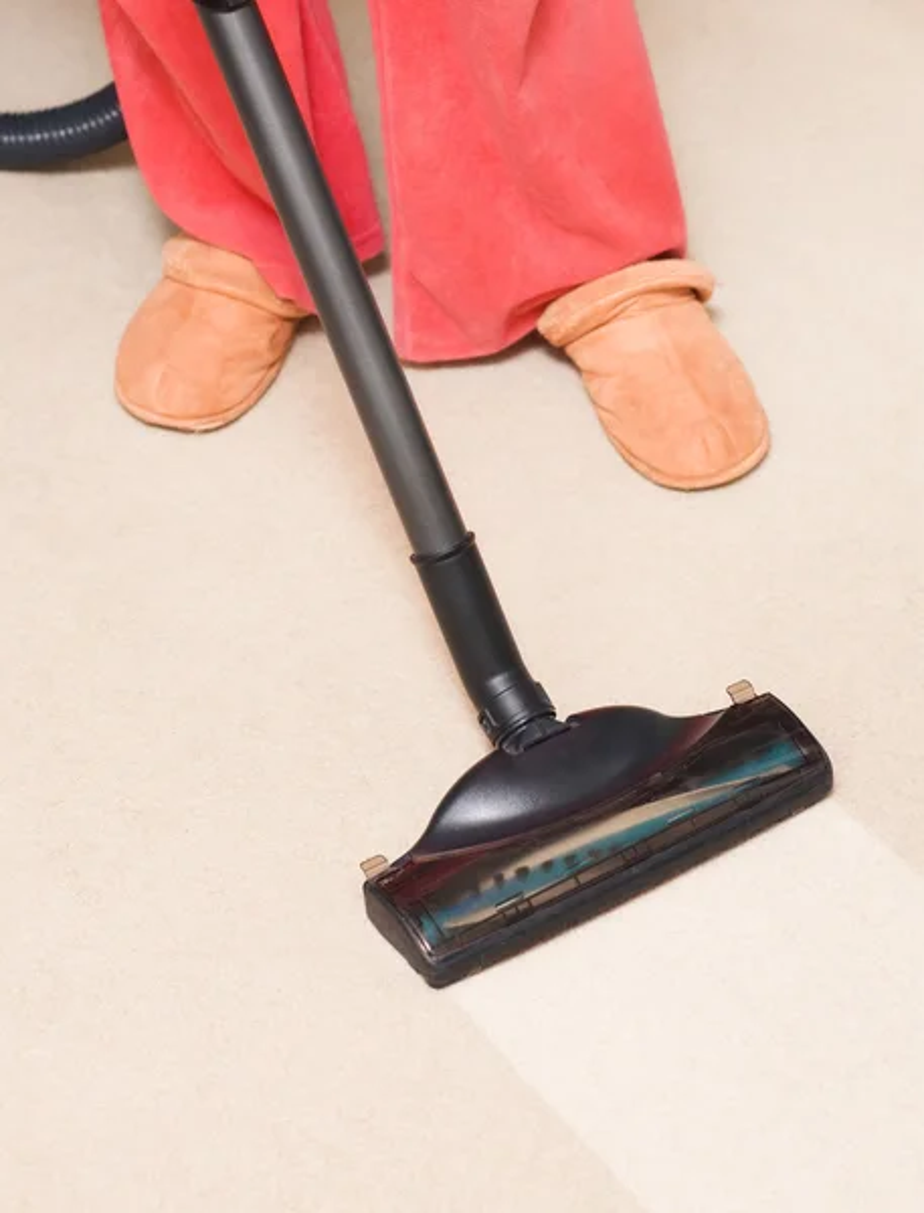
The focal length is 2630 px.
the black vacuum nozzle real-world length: 1 ft
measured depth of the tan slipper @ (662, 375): 6 ft
